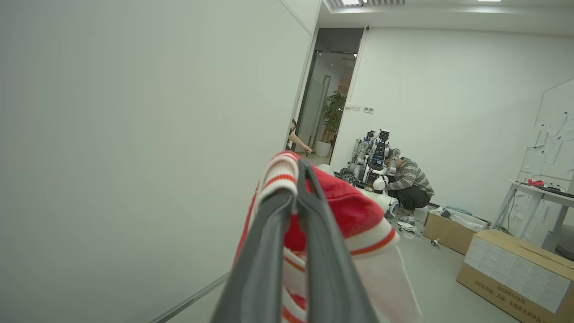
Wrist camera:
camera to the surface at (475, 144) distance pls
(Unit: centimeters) 294.2 centimeters, roughly.
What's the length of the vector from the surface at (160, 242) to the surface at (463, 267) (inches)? Around 76.0 inches, point to point.
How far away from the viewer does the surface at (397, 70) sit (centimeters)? Depth: 341.1 centimeters.
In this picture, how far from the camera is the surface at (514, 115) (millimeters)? Around 2720 millimeters.
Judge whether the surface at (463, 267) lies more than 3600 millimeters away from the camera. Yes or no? No.
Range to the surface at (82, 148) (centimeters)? Depth: 41.6 centimeters.
